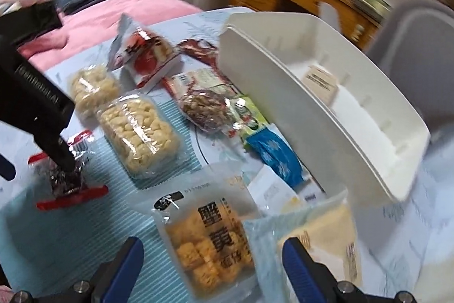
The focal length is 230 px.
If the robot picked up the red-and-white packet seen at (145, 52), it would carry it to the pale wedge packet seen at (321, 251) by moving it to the right in the frame.
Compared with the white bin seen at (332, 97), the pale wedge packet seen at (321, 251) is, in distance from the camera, closer.
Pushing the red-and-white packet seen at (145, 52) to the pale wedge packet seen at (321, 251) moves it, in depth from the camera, closer
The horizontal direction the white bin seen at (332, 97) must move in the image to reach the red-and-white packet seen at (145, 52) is left.
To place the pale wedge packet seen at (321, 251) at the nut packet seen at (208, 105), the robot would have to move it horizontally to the left in the image.
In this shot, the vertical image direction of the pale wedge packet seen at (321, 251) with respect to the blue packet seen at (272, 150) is down.
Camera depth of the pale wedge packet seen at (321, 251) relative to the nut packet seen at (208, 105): closer.
